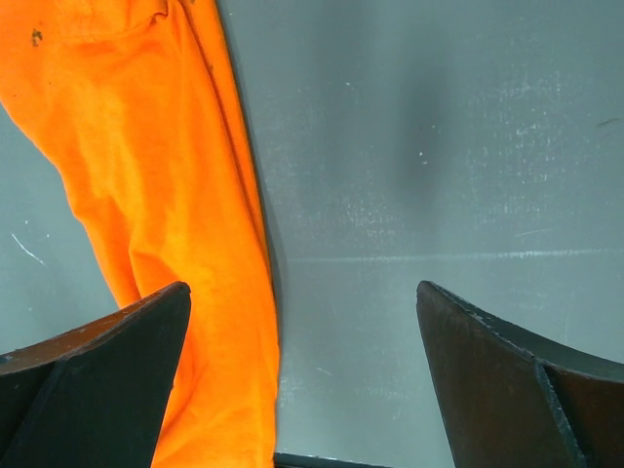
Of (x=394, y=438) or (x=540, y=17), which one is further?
(x=394, y=438)

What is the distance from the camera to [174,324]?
131 mm

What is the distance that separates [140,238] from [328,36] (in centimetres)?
17.3

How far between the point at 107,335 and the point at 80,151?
19.8 cm

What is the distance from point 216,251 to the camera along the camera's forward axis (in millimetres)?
244

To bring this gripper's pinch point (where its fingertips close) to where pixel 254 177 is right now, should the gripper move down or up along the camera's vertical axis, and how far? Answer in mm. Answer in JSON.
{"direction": "up", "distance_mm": 56}

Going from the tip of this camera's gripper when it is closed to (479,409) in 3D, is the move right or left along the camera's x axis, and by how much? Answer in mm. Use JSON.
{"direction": "right", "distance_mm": 46}

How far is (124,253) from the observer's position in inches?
10.56

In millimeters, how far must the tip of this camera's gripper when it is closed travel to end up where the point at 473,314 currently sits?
64

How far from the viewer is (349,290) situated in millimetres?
247

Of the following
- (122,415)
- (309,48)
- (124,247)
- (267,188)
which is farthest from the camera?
(124,247)

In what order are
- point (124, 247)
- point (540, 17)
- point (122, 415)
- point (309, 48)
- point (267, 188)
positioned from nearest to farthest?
point (122, 415) → point (540, 17) → point (309, 48) → point (267, 188) → point (124, 247)

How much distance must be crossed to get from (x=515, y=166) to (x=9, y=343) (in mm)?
468

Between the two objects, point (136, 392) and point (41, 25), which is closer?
point (136, 392)

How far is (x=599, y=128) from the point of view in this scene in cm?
17.7

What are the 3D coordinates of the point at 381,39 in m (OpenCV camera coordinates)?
(0.035, -0.098, 0.188)

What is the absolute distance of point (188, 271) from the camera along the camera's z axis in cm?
25.5

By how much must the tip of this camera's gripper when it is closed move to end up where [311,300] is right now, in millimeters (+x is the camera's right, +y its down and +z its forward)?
(3, 23, 110)

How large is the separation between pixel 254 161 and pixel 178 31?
8.0 centimetres

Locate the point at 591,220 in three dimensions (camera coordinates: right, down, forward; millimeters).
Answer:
(143, -8, 193)

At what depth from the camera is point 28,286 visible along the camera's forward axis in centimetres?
33.5

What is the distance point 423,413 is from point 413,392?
20 millimetres

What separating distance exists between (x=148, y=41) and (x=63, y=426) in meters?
0.204

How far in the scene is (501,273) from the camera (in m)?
0.216

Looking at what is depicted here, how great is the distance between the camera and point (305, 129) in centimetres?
21.6

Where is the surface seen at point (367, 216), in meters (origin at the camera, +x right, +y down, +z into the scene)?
(0.032, -0.012, 0.225)
